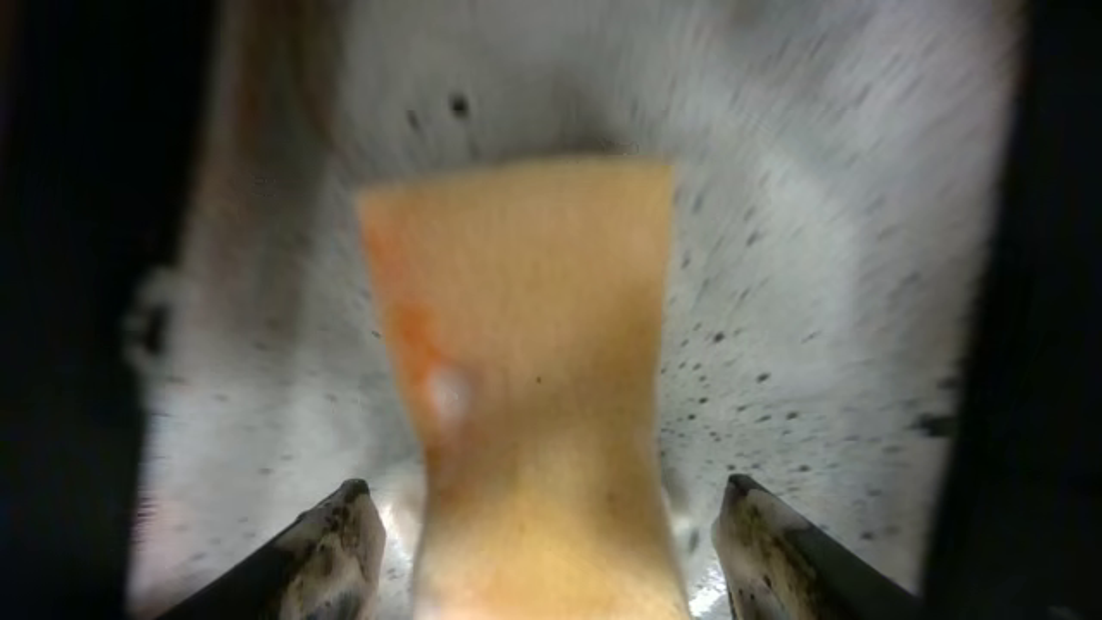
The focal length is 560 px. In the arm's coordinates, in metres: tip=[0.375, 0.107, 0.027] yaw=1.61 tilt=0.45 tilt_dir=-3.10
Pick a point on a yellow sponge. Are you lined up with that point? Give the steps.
Yellow sponge: pixel (517, 310)
Going straight down, the gripper lands at: (546, 500)
Gap right in the picture ≈ -0.006 m
Gap up in the picture ≈ 0.033 m
Picture right, in the arm's axes = (cos(yaw), sin(yaw)) = (cos(1.61), sin(1.61)) = (-0.039, 0.999)
Picture up, in the arm's axes = (-sin(yaw), cos(yaw)) = (-0.999, -0.039)
Move = gap right * picture right + gap up * picture up = -0.006 * (-0.039, 0.999) + 0.033 * (-0.999, -0.039) = (-0.033, -0.007) m
Goal = tip + move = (0.375, 0.107) + (-0.033, -0.007) = (0.342, 0.100) m
Distance to move = sqrt((-0.033)^2 + (-0.007)^2) = 0.034 m
Lined up (within 0.02 m)? 0.034 >= 0.02, so no
